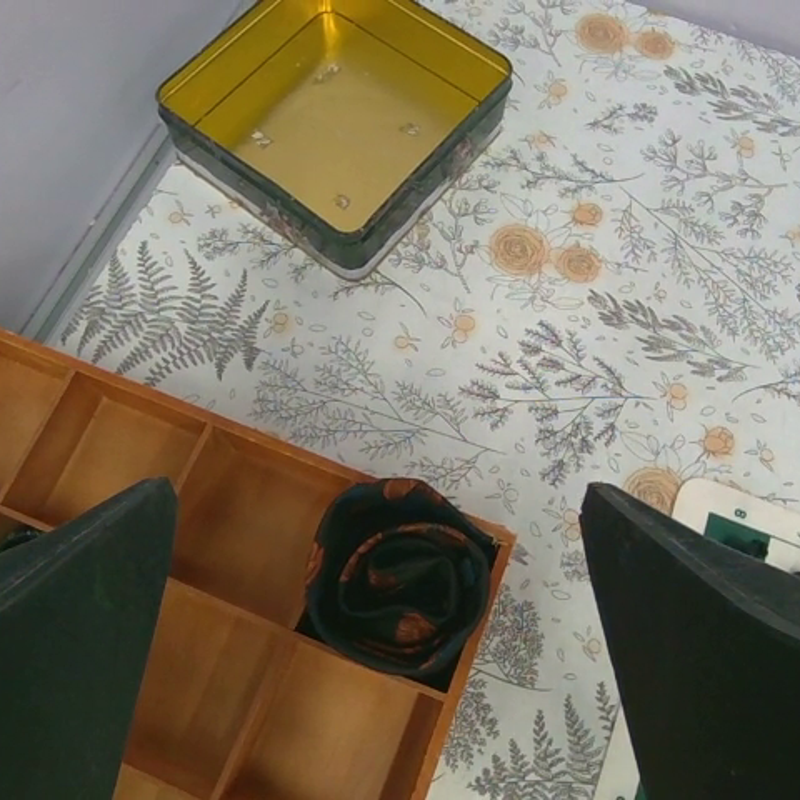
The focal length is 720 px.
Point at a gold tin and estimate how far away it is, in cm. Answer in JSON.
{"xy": [340, 117], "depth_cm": 50.8}
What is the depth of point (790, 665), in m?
0.073
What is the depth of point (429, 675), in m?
0.345
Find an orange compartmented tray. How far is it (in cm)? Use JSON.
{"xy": [99, 450], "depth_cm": 42.4}
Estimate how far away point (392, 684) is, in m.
0.383
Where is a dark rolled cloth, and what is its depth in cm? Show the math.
Position in the image: (400, 575)
Opposite edges: (355, 662), (440, 494)
Span in pixels = √((440 − 355)² + (662 − 494)²) = 188 px
Real span ≈ 8.7 cm
Distance from the camera = focal length × real span / span in pixels = 720 × 8.7 / 188 = 33.3 cm
